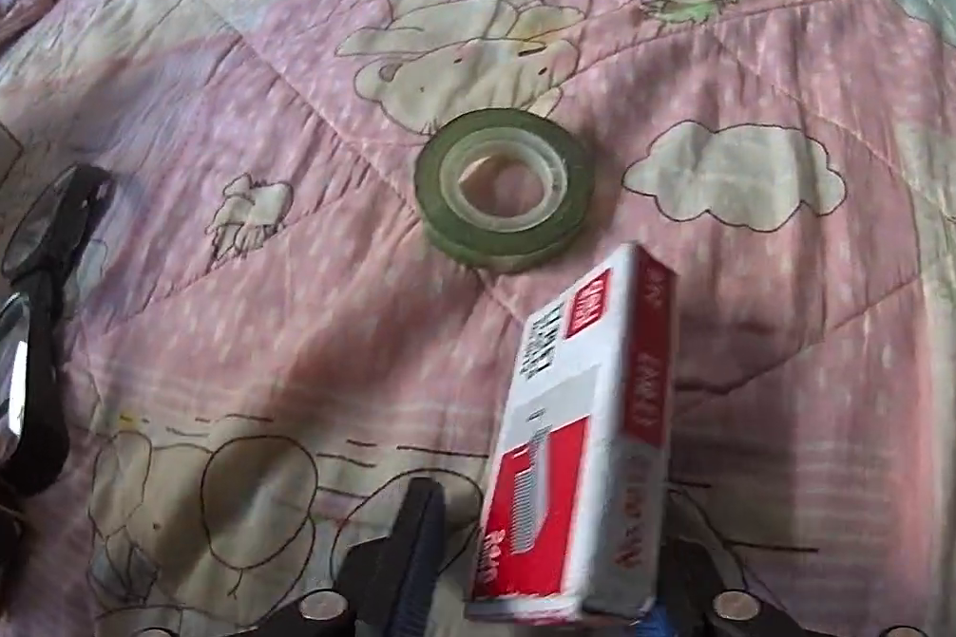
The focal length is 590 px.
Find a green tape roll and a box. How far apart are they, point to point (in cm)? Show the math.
Green tape roll: at (479, 238), depth ~ 15.1 cm
Box: at (568, 547), depth ~ 8.3 cm
Difference in the image plane ~ 6.0 cm
Depth difference = 15.1 - 8.3 = 6.8 cm
Distance = sqrt(difference in the image plane**2 + depth difference**2) = sqrt(6.0**2 + 6.8**2) = 9.1 cm
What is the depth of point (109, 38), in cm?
29.3
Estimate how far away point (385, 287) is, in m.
0.153
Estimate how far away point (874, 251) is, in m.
0.141
